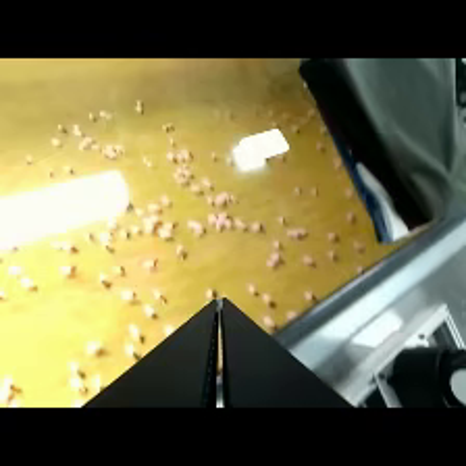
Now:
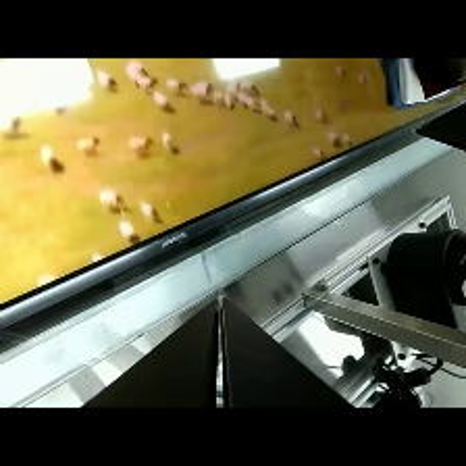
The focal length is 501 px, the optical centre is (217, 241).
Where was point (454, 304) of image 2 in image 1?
[453, 411]
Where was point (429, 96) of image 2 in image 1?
[412, 228]
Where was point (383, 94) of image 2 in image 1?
[374, 230]
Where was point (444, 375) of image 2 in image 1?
out of view
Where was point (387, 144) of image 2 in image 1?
[384, 270]
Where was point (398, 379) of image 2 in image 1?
out of view
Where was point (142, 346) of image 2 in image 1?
out of view
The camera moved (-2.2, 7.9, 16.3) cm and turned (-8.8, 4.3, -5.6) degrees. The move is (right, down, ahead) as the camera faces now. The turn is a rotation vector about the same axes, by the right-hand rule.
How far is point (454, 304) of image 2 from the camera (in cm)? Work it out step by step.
Same point in image 1: (453, 411)
Lens distortion: small
With the camera's turn undone = (453, 411) rotated by (8.8, -4.3, 5.6) degrees = (387, 344)
Shift in x = 387 - 454 = -67 px
Pixels from centre = 387 - 217 = 170 px
Depth = (focal length * move right - pixels from centre * move ahead) / shift = (501 * (-2.2) - 170 * 16.3) / (-67) = (-1102.2 - 2771) / (-67) = -3873.2 / (-67) = 57.8 cm
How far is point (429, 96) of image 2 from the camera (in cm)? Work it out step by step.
Same point in image 1: (412, 228)
Lens distortion: small
With the camera's turn undone = (412, 228) rotated by (8.8, -4.3, 5.6) degrees = (376, 169)
Shift in y = 169 - 96 = 73 px
Pixels from centre = 169 - 241 = -72 px
Depth = (focal length * move down - pixels from centre * move ahead) / shift = (501 * 7.9 - (-72) * 16.3) / 73 = (3957.9 - (-1173.6)) / 73 = 5131.5 / 73 = 70.3 cm
